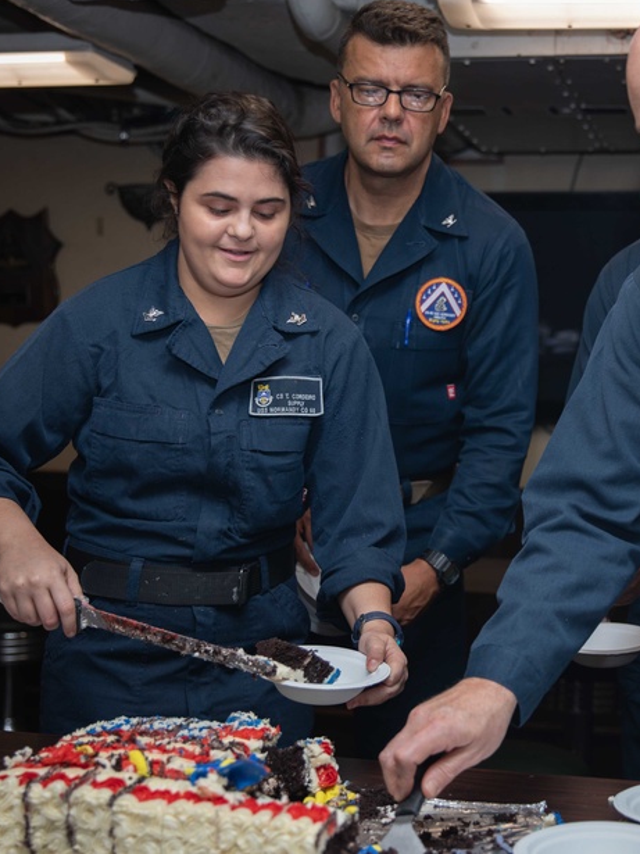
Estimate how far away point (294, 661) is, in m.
1.84
